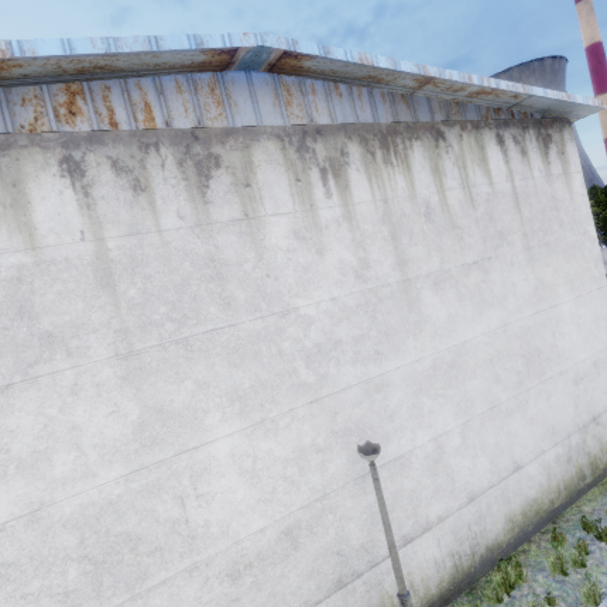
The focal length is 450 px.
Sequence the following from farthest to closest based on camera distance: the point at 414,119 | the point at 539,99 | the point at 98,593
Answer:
the point at 539,99 > the point at 414,119 > the point at 98,593

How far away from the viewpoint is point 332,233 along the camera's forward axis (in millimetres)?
6976

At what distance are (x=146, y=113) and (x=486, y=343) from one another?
22.5ft

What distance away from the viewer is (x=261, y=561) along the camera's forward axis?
5.98m

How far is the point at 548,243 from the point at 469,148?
284 cm

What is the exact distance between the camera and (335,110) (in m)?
7.21

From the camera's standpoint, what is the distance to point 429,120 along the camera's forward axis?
8255mm

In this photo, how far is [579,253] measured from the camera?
10.2 metres

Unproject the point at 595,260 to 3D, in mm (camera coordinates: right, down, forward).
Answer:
(6795, -1021, 10537)

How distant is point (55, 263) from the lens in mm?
5089

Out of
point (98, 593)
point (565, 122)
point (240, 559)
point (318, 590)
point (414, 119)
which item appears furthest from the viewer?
point (565, 122)

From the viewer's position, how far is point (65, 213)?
5181 millimetres

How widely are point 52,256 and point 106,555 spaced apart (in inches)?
134

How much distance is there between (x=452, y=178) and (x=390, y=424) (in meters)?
4.63

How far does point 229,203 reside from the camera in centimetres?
618

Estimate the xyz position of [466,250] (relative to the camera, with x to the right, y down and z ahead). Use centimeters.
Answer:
(304, -100, 842)

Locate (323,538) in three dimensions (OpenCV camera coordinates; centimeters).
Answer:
(29, 332, 645)

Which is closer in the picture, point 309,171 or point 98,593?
point 98,593

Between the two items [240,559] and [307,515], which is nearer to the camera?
[240,559]

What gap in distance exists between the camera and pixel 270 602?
236 inches

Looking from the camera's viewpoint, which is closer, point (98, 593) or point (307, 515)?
point (98, 593)

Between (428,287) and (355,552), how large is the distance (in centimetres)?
435

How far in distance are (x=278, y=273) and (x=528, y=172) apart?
21.2 ft
